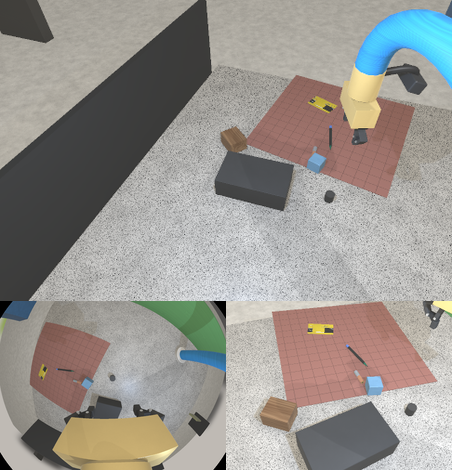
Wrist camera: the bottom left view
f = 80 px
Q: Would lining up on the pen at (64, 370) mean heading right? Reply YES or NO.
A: NO
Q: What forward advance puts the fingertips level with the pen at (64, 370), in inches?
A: about 9.2 in
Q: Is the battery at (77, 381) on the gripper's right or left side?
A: left
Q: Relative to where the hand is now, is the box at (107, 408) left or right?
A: left
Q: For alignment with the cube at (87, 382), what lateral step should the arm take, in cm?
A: 10.7 cm to the left
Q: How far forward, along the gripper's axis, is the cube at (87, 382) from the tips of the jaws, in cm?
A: about 20.5 cm
